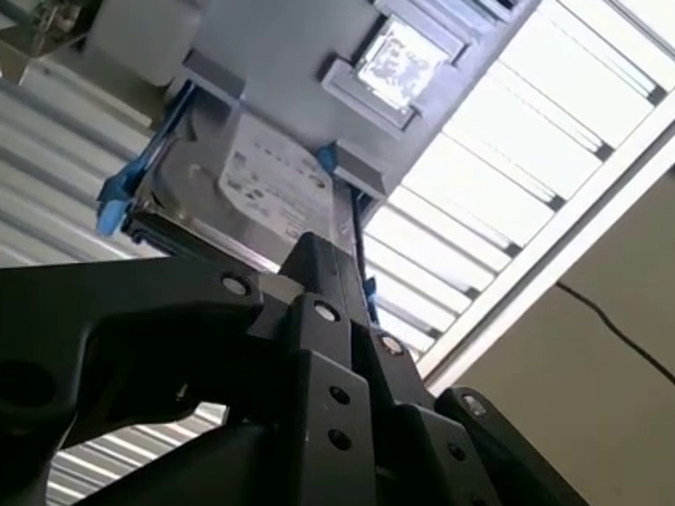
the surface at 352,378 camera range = 98 mm.
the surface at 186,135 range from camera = 269 mm.
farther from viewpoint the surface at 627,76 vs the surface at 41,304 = The surface at 627,76.
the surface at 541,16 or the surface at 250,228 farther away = The surface at 541,16.
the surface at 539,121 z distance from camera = 365 mm.
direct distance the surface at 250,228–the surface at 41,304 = 161 mm.
